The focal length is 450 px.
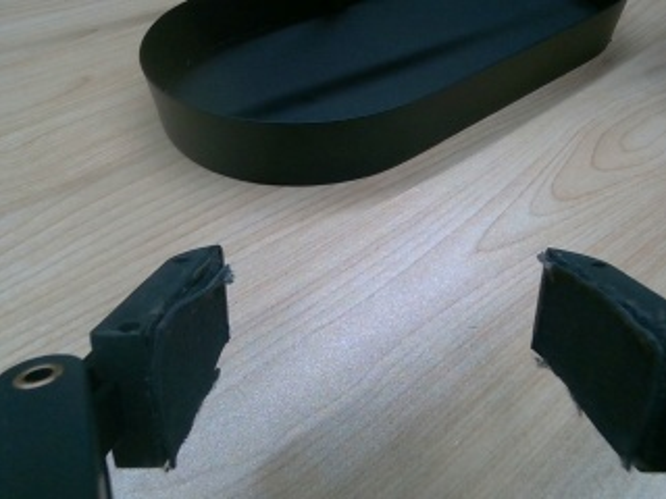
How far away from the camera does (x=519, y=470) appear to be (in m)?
0.116

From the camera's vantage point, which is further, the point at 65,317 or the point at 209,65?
the point at 209,65

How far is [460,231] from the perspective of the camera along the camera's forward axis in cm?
17.1

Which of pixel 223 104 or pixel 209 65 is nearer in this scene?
pixel 223 104

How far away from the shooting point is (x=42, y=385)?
0.204ft

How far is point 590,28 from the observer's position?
0.760 feet

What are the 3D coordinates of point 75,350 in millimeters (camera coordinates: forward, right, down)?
(143, -81, 32)

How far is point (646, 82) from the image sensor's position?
0.780 feet

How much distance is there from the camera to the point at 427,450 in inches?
4.73

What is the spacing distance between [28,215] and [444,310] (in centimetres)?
16.7

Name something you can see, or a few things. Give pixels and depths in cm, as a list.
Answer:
- tray wall (315, 146): 17.5 cm

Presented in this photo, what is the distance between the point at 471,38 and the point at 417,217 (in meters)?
0.157

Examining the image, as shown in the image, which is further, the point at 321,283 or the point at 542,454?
the point at 321,283

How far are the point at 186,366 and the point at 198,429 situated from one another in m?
0.057

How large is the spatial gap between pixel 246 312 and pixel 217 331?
0.191 feet

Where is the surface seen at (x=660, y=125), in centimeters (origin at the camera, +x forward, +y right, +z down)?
(21.2, 15.6, -5.9)

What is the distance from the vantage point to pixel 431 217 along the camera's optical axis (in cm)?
17.6

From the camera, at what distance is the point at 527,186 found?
7.34 inches
